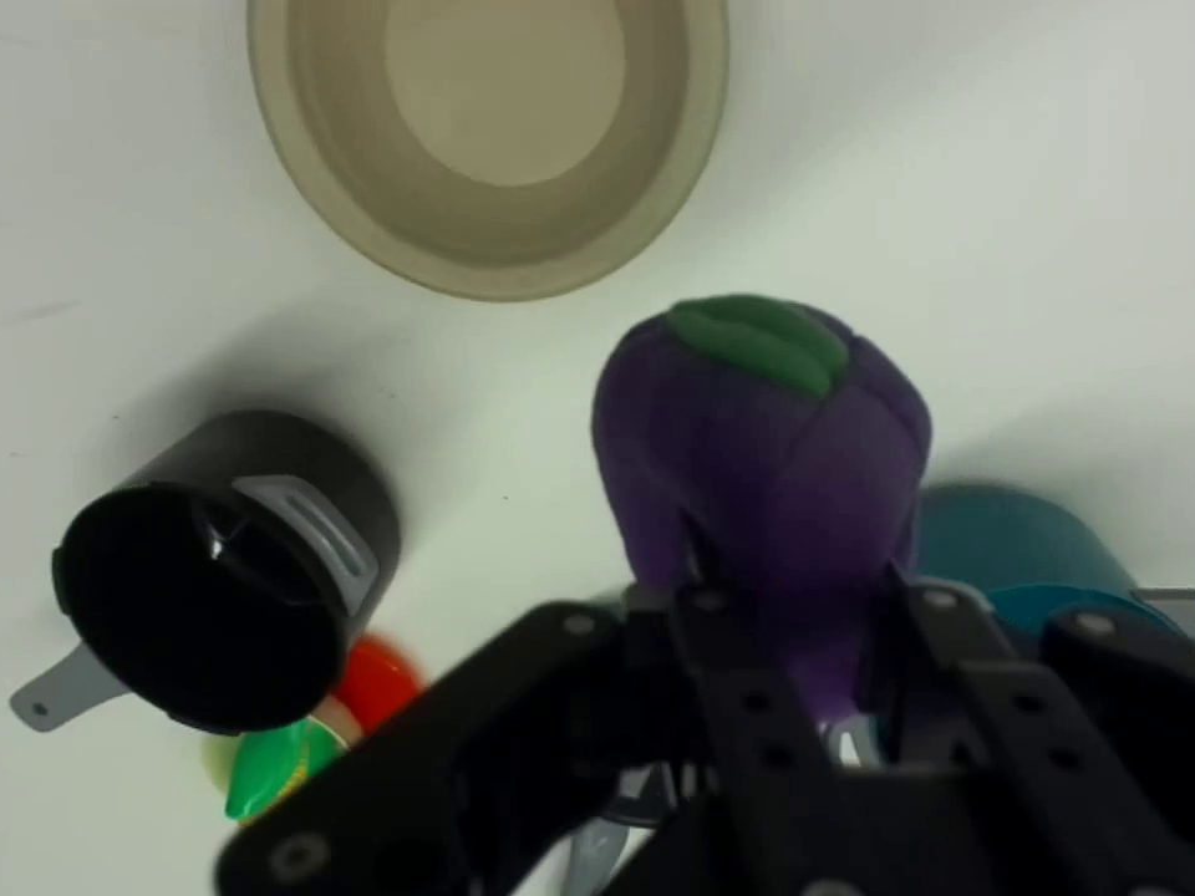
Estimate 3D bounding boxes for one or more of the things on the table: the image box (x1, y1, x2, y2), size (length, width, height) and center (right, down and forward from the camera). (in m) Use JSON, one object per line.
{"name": "black pot", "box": [11, 411, 400, 733], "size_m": [0.174, 0.111, 0.090], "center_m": [-0.158, 0.064, 0.389]}

